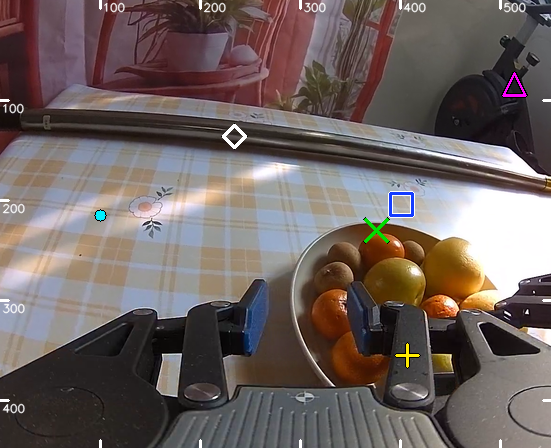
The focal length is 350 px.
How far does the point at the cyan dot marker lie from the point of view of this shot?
0.287 metres
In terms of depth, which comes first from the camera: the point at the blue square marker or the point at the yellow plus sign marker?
the point at the yellow plus sign marker
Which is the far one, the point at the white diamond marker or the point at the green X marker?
the point at the white diamond marker
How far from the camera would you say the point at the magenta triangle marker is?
1.015 metres
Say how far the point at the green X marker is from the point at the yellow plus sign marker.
0.240 metres
